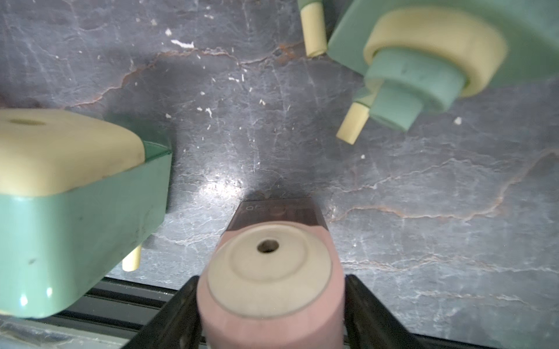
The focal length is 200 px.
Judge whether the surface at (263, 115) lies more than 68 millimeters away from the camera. yes
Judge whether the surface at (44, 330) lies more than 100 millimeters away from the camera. yes
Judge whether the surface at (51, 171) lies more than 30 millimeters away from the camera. yes
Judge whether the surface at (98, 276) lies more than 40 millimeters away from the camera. yes
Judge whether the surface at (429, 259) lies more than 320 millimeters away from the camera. no
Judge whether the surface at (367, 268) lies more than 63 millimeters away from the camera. yes
